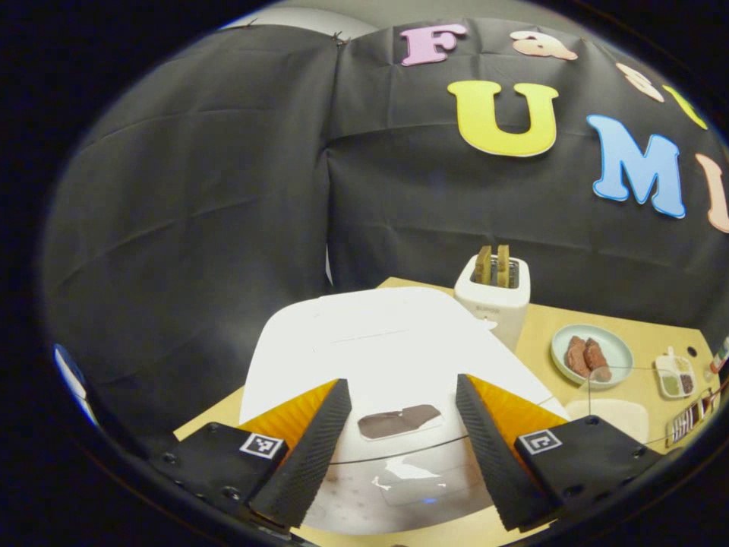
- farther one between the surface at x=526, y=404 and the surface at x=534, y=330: The surface at x=534, y=330.
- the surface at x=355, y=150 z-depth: 31 inches.
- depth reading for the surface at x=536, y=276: 24 inches.
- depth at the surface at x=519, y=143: 19 inches.
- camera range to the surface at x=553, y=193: 19 inches.
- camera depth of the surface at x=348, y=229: 37 inches.
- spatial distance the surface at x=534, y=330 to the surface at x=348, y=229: 30 inches.
